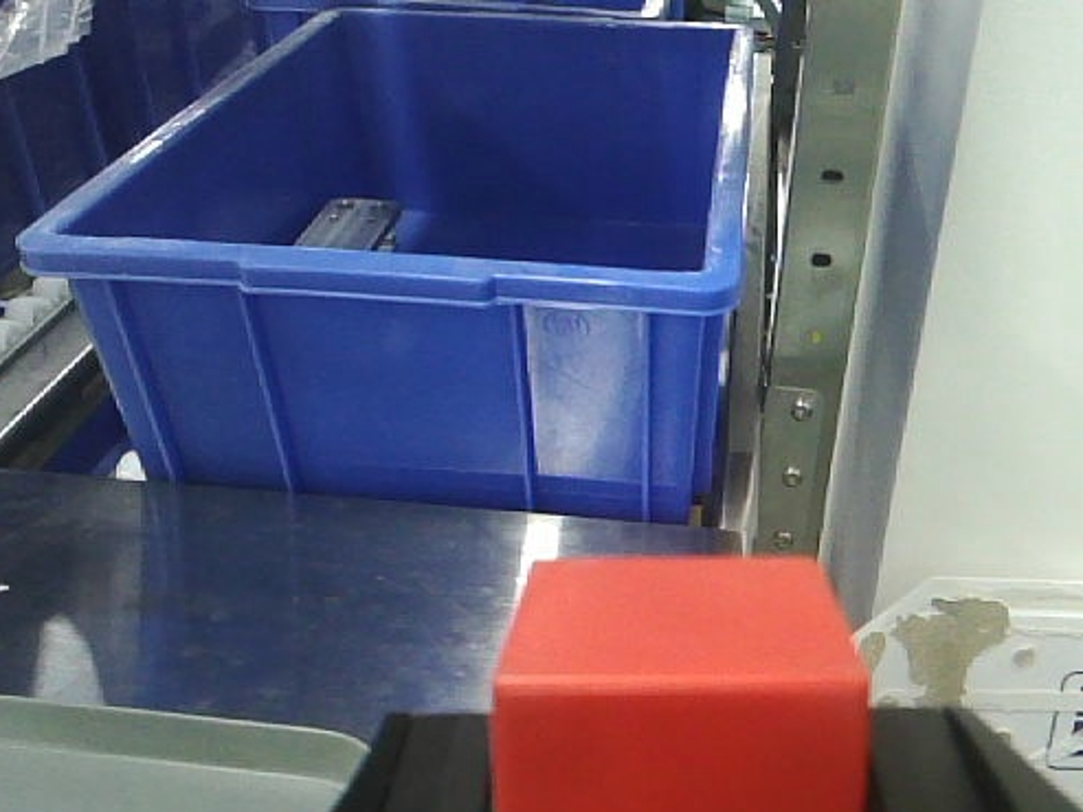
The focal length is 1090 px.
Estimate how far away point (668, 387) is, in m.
0.549
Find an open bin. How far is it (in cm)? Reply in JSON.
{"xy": [416, 264], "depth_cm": 51.1}
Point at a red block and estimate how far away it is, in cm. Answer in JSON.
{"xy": [682, 802], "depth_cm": 9.3}
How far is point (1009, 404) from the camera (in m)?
0.772
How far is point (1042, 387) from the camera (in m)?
0.764
